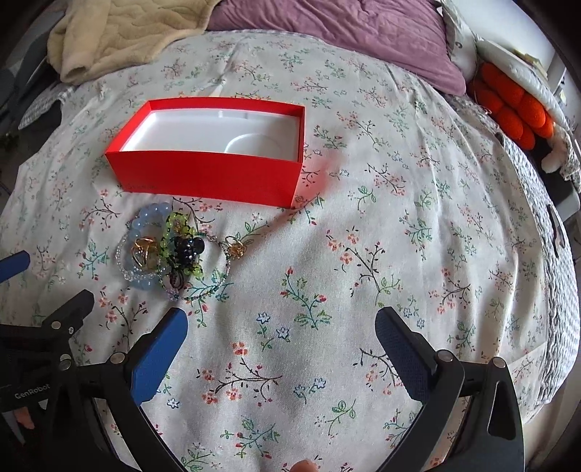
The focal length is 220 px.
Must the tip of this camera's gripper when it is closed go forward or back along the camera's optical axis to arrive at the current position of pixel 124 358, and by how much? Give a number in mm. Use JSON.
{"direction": "back", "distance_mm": 69}

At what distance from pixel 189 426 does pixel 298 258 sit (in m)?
0.166

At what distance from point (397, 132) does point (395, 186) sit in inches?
4.86

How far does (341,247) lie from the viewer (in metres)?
0.192

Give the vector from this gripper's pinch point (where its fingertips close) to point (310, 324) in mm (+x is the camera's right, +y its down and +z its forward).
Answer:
(19, 24, 34)

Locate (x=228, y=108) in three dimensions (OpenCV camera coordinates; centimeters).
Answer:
(-6.0, -14.7, 20.2)

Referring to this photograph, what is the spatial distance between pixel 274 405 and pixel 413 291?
0.517 feet

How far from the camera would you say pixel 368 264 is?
0.190 metres

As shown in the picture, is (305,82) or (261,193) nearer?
(261,193)

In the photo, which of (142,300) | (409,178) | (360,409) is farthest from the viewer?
(409,178)

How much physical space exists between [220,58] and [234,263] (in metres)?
0.392

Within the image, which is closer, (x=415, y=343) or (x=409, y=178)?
(x=415, y=343)

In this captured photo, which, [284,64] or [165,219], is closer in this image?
[165,219]

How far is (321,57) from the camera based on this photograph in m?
0.315

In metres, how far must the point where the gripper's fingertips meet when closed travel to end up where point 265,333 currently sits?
0.044

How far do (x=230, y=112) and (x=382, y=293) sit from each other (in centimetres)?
23.4

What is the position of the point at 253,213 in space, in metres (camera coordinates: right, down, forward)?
(-0.028, -0.029, 0.199)

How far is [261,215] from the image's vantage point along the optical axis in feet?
0.658

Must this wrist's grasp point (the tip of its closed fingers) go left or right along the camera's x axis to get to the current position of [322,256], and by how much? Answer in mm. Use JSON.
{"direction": "right", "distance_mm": 31}

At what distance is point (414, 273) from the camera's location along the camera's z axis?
7.57 inches

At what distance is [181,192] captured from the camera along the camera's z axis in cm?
19.5

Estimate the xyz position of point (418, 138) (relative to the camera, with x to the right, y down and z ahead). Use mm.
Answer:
(219, -175, 285)

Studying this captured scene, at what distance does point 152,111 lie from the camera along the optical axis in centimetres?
19.3

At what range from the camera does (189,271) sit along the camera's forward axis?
0.165 metres

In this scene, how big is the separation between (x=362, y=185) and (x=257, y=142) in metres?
0.118

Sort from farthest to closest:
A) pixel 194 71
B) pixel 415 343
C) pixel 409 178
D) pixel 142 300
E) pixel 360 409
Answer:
1. pixel 194 71
2. pixel 409 178
3. pixel 142 300
4. pixel 360 409
5. pixel 415 343

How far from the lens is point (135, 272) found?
0.165 metres
